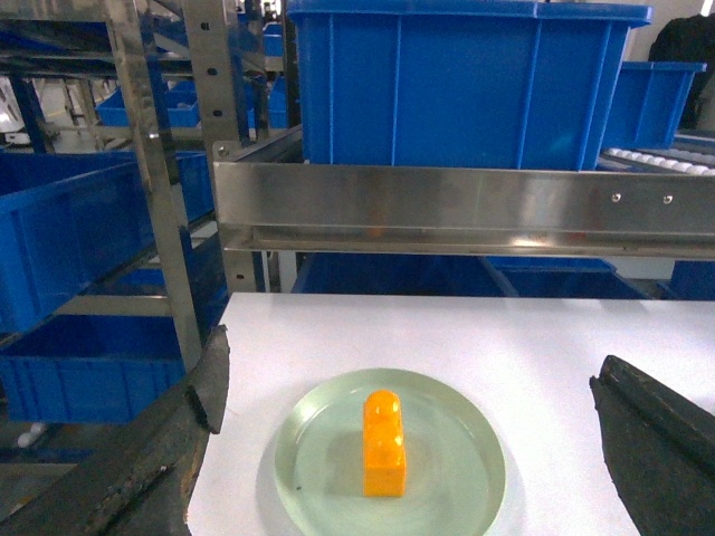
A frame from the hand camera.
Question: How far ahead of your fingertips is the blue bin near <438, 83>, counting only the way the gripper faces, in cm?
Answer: 41.2 cm

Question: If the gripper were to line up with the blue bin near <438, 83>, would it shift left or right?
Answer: right

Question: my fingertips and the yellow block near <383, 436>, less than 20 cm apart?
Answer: no

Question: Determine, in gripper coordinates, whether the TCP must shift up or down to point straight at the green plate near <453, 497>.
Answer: down

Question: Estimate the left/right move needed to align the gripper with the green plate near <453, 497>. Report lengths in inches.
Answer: 2.3 in right

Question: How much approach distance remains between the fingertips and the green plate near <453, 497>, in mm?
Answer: 131 mm

